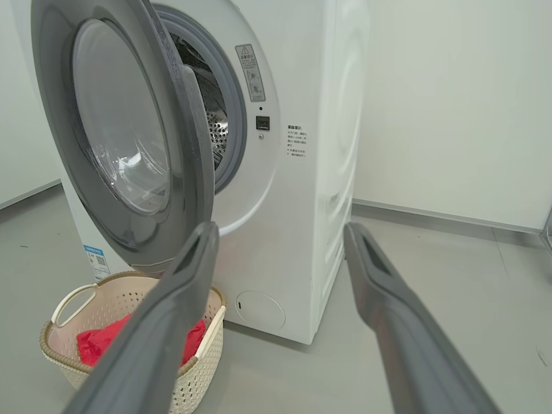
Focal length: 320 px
**Tell which is farther away: pixel column 372, row 152 or pixel column 369, row 369.**
pixel column 372, row 152

**Does pixel column 356, row 246 appear deeper in the image than pixel column 265, row 57? True or false?**
false

**Please report the distance between the lens and pixel column 54, row 190. (Unit: centimeters) Digits only.**
142.5

**What's the z-distance of pixel column 298, row 136 from the camera? (Unit: centimeters) Digits only.**
44.7

**How far is pixel column 268, row 348 from where the picture was taken? (Unit: centimeters) Digits only.**
63.5

**How far are pixel column 356, row 246 and pixel column 54, row 190 from each other? (Unit: centimeters) Digits only.**
167.9

